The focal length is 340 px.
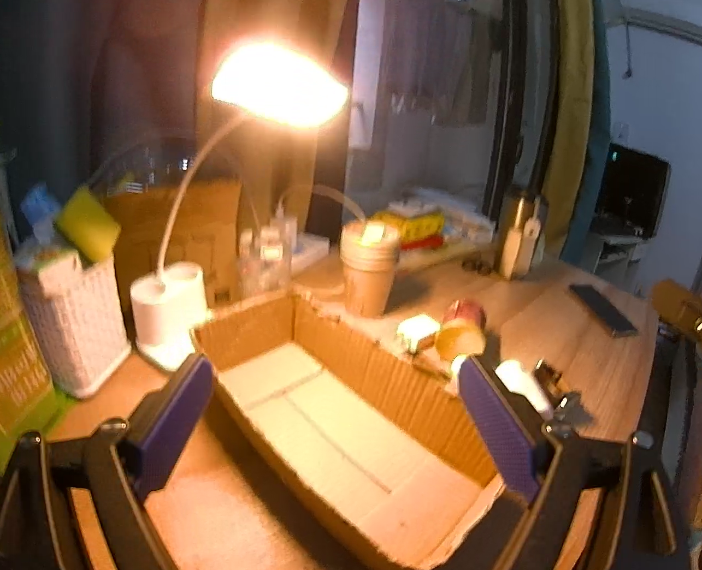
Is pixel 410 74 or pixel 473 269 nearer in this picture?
pixel 473 269

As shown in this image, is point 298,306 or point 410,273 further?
point 410,273

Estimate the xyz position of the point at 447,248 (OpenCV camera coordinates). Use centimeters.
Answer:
(19.7, -7.3, 66.2)

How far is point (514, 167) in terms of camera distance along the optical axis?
3.815ft

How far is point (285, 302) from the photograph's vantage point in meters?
0.34

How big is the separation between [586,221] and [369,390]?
118.8 centimetres

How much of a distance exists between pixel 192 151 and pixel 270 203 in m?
0.16

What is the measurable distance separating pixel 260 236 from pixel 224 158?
0.14 m

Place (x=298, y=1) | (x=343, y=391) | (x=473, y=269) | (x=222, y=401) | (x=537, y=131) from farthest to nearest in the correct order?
(x=537, y=131) → (x=473, y=269) → (x=298, y=1) → (x=343, y=391) → (x=222, y=401)

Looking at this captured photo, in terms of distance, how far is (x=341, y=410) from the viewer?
0.949 feet

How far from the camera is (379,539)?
18.1cm

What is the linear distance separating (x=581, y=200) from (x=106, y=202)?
1353 millimetres

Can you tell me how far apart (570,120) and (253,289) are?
4.145 feet

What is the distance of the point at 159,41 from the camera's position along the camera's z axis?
28.4cm

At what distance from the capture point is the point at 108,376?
0.873 ft

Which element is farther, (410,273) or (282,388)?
(410,273)

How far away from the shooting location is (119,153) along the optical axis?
13.48 inches

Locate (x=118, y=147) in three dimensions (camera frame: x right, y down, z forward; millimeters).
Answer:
(-307, -180, 338)

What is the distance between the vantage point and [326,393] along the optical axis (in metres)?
0.31

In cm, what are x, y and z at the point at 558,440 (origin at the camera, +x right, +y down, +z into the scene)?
(5.3, 4.0, 6.6)

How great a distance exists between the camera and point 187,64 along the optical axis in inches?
12.77

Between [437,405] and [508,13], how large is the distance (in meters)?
1.40

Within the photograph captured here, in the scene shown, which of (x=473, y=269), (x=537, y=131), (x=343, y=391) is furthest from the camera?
(x=537, y=131)
